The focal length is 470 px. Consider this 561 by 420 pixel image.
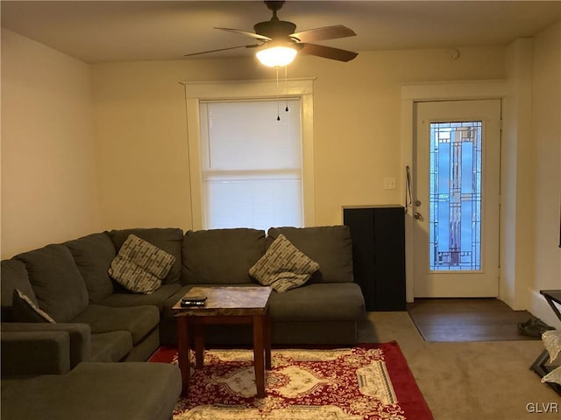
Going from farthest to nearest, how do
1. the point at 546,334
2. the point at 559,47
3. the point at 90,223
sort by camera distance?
the point at 90,223, the point at 559,47, the point at 546,334

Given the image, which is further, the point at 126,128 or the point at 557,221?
the point at 126,128

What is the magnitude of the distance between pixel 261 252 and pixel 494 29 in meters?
2.75

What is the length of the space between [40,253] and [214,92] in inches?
90.6

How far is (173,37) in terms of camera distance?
3.90 metres

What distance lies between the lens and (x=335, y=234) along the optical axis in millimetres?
4242

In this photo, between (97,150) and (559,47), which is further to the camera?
(97,150)

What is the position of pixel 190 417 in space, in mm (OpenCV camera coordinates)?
(-511, 1183, 2668)

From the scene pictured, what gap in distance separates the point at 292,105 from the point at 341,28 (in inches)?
77.0

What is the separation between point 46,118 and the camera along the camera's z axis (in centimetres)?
400

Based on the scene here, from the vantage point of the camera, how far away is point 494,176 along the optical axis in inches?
184

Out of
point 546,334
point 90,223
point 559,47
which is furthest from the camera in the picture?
point 90,223

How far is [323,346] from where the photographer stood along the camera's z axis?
12.0 ft

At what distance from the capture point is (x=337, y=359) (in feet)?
11.2

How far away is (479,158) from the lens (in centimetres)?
469

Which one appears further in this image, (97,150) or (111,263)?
(97,150)

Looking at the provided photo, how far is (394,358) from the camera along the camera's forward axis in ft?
11.2

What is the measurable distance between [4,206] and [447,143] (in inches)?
156

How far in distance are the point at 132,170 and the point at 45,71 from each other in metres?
1.26

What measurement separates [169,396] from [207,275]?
6.41ft

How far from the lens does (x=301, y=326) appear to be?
11.9 ft

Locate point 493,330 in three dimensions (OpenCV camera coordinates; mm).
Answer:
(1786, 1008, 3928)

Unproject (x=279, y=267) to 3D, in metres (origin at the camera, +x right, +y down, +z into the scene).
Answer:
(-0.01, 0.49, 3.99)
